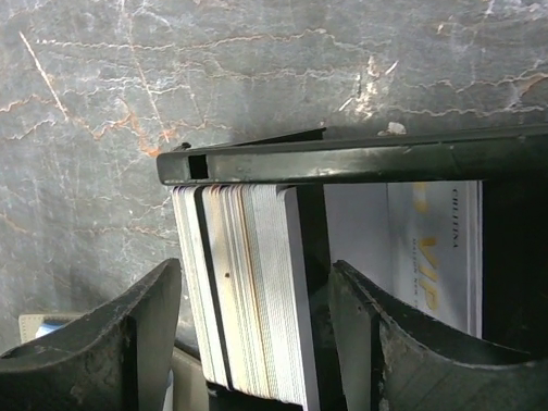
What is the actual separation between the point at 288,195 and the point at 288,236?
14mm

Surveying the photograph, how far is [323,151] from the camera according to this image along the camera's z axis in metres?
0.102

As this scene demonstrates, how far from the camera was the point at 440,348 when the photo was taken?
74 millimetres

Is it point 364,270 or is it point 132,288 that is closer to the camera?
point 132,288

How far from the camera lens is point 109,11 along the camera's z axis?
0.760 ft

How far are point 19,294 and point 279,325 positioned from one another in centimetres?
31.5

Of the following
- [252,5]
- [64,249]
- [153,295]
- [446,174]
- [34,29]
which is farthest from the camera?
[64,249]

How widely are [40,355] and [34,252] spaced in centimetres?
30.6

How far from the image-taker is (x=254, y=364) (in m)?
0.163

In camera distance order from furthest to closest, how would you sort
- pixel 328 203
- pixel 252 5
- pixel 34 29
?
1. pixel 34 29
2. pixel 252 5
3. pixel 328 203

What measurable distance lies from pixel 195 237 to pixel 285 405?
0.076m

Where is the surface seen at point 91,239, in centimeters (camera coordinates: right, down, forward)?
(-12.6, 2.4, 29.0)

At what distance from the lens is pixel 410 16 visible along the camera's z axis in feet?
0.515

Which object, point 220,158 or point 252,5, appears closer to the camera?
point 220,158

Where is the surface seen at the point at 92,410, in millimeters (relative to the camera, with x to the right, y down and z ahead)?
(-30, 34, 68)

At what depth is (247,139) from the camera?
206 millimetres

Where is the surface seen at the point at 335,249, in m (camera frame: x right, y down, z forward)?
(0.022, 0.016, 0.155)

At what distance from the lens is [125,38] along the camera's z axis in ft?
0.755

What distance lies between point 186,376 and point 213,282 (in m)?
0.136

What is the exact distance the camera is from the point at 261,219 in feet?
0.474

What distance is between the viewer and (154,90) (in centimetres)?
22.8

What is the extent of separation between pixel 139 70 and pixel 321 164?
0.166 metres

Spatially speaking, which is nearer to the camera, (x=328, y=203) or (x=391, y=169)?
(x=391, y=169)
